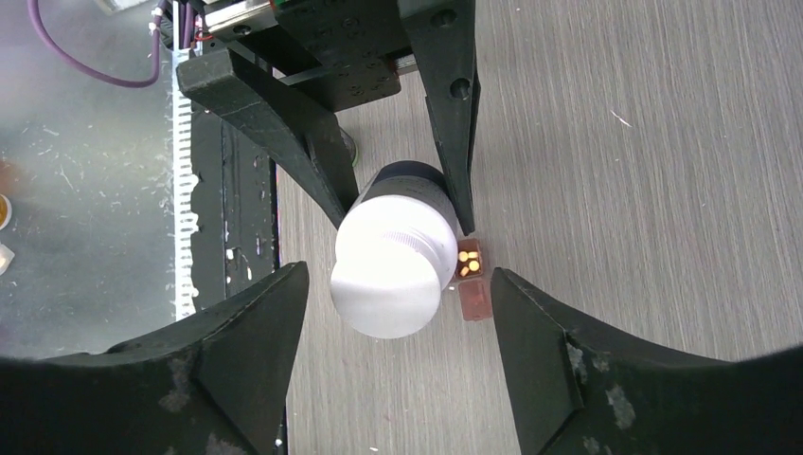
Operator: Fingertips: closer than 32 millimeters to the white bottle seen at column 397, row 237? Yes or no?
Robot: yes
